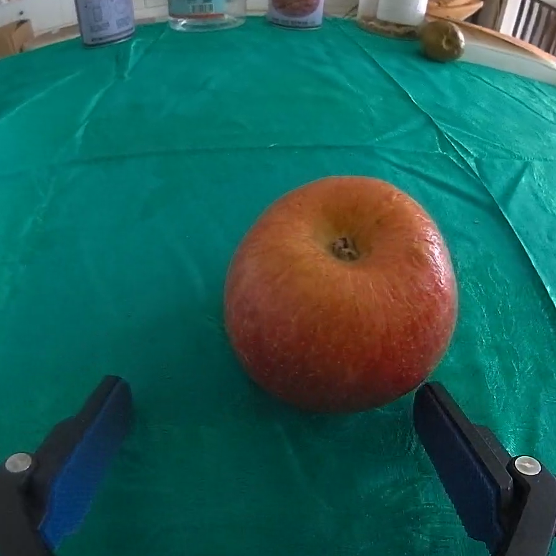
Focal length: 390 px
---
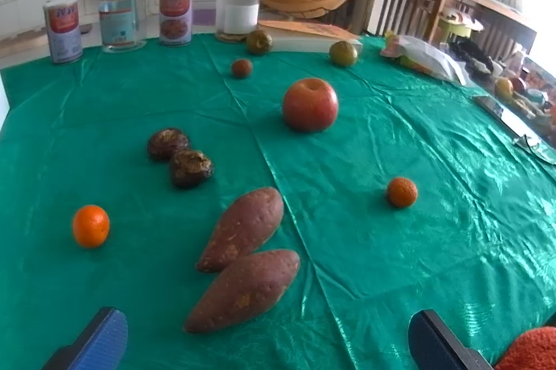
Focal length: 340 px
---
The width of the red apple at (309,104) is 6 cm.
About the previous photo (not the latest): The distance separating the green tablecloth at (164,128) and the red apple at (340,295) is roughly 18 cm.
